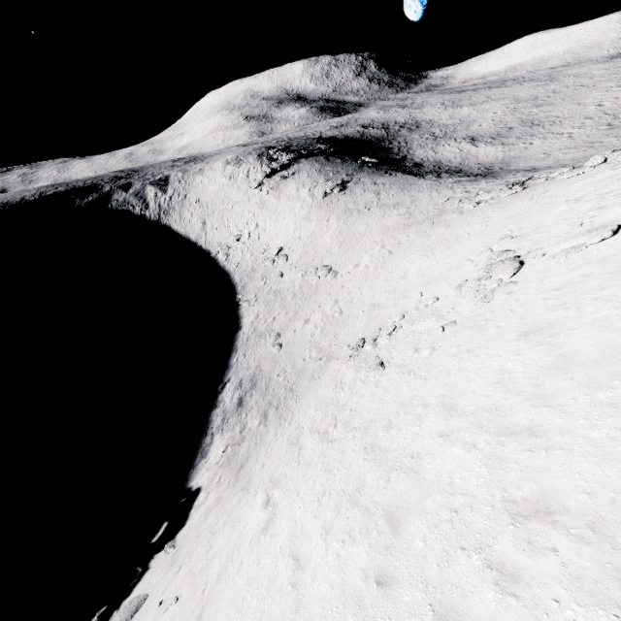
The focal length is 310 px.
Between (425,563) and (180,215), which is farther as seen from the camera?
(180,215)

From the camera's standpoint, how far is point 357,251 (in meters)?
34.4

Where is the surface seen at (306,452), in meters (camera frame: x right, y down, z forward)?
(-0.20, 6.46, 14.10)

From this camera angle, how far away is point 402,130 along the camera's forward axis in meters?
73.8

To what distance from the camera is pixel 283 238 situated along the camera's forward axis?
147 ft

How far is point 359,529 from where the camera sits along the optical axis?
8.20 metres

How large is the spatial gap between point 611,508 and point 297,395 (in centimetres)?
1603

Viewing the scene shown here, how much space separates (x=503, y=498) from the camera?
609 cm

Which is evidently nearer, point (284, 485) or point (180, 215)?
point (284, 485)

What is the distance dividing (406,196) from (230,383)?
30643 millimetres

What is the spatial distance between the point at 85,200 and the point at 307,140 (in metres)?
43.7

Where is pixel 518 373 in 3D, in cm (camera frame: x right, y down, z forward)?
(594, 179, 886)

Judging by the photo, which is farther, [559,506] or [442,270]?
[442,270]

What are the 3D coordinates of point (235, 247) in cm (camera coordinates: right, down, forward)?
(-1157, -963, 4778)

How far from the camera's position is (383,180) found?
45375 mm

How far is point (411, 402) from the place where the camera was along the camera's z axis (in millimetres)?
12000

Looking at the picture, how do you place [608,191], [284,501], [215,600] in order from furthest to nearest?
[608,191]
[284,501]
[215,600]

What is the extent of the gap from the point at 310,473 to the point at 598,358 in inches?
394

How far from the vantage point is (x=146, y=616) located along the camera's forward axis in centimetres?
1015

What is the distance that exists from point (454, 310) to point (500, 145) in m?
51.6

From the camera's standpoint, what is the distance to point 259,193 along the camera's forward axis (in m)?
51.2

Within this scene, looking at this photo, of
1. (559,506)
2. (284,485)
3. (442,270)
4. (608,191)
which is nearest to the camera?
(559,506)

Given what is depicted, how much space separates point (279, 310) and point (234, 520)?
2305 centimetres
